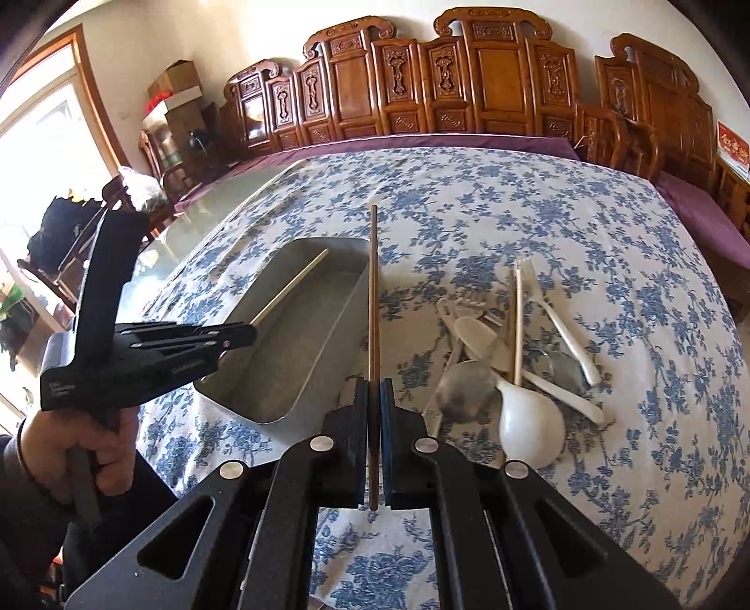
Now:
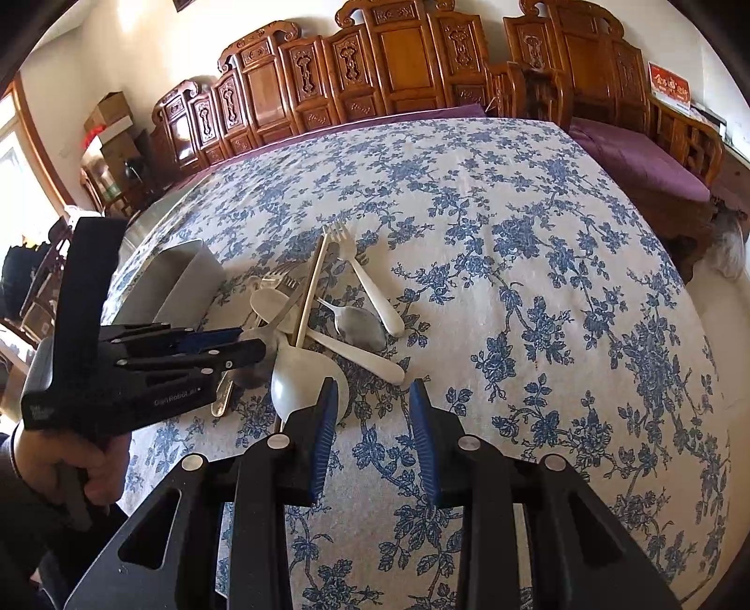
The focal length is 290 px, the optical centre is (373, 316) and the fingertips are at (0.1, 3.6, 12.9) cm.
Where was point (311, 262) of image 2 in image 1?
[498, 295]
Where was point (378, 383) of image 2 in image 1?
[584, 423]
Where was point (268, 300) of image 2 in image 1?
[471, 331]
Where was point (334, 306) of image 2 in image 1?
[536, 347]
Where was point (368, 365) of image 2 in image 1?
[580, 408]
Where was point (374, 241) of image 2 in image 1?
[551, 286]
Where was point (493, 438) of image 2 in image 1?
[650, 465]
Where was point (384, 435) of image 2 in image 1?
[589, 467]
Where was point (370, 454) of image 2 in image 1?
[581, 483]
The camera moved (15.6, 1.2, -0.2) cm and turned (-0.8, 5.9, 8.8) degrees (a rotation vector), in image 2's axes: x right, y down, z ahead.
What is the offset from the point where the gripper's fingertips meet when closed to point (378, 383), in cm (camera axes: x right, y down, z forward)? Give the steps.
In image 1: (584, 423)
Lens distortion: too large to triangulate
Depth ≈ 19.3 cm
Right of the camera = (x - centre x) × depth / focal length = (378 - 373) × 19.3 / 290 = 0.3 cm
Down from the camera = (y - centre y) × depth / focal length = (383 - 316) × 19.3 / 290 = 4.5 cm
Offset = (right, down, depth) - fingertips = (0.3, 4.5, 19.3) - (0.1, 3.6, 12.9) = (0.2, 0.9, 6.4) cm
Would closing now pinch that exact spot? no
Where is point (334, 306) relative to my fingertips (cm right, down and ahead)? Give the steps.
In image 1: (536, 347)
Lens distortion: too large to triangulate
Depth ≈ 23.7 cm
Right of the camera = (x - centre x) × depth / focal length = (334 - 373) × 23.7 / 290 = -3.2 cm
Down from the camera = (y - centre y) × depth / focal length = (306 - 316) × 23.7 / 290 = -0.8 cm
Offset = (right, down, depth) - fingertips = (-3.2, -0.8, 23.7) - (0.1, 3.6, 12.9) = (-3.3, -4.4, 10.8) cm
Would closing now pinch that exact spot? no
